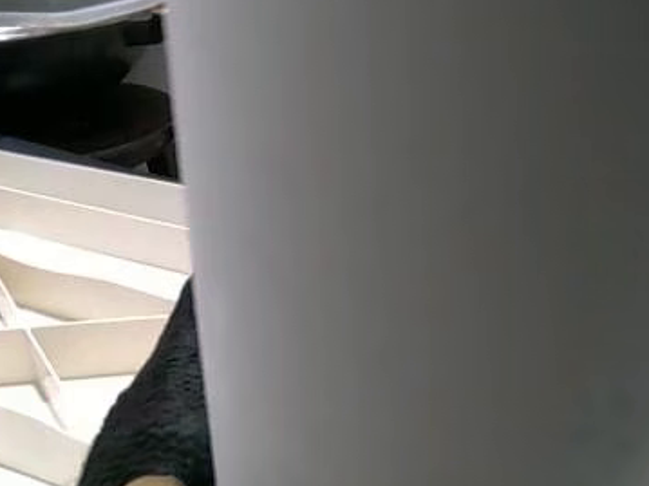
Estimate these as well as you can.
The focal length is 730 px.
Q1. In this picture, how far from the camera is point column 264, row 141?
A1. About 55 mm.

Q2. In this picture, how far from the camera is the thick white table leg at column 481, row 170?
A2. About 49 mm.

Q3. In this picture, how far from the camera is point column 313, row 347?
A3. About 60 mm.

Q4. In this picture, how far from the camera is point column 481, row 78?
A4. About 47 mm.

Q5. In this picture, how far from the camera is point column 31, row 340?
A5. About 250 mm.

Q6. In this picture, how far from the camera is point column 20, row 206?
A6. About 353 mm.

